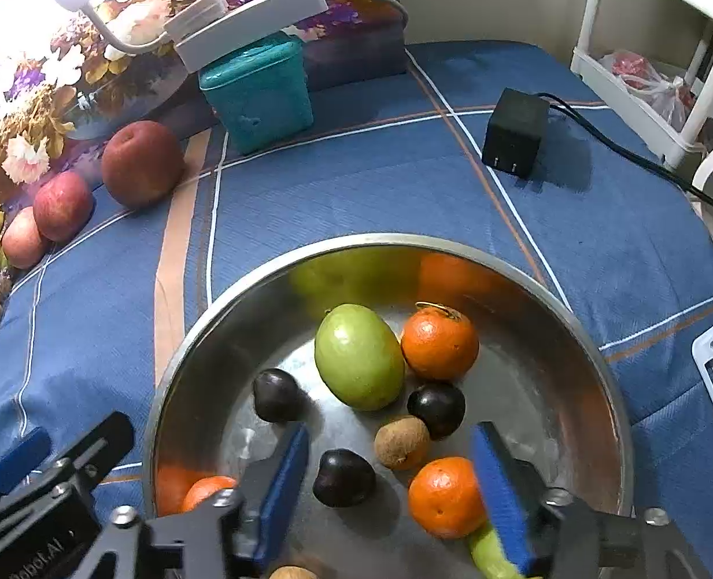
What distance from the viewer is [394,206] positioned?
0.752 feet

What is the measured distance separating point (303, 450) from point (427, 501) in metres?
0.063

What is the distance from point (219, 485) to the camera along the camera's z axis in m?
0.139

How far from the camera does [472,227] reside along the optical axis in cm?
21.4

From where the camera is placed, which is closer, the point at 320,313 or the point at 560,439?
the point at 560,439

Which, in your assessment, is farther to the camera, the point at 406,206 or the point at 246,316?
the point at 406,206

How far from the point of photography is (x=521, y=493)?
6.7cm

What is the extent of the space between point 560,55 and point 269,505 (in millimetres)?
580

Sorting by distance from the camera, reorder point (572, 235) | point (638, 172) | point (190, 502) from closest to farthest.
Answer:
point (190, 502)
point (572, 235)
point (638, 172)

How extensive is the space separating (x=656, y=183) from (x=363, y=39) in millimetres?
300

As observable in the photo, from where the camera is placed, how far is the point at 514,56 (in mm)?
332

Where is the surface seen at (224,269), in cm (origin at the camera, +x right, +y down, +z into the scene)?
(-8.7, -1.5, 22.1)

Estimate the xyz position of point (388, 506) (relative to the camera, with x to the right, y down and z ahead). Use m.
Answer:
(0.014, 0.104, 0.148)

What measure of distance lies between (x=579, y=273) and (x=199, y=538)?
0.742 feet

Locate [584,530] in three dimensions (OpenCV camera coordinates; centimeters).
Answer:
(4.8, 4.9, 5.0)

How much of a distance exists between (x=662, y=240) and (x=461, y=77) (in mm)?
246

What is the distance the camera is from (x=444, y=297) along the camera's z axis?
0.182m

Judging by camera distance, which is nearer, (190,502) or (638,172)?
(190,502)

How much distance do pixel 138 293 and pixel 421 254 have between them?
20.2 centimetres

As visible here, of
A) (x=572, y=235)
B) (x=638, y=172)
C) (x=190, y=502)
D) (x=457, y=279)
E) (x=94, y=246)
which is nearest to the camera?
(x=190, y=502)

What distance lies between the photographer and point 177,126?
1.039ft

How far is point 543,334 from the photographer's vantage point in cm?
15.4

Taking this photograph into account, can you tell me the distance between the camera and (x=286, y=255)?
0.183 meters
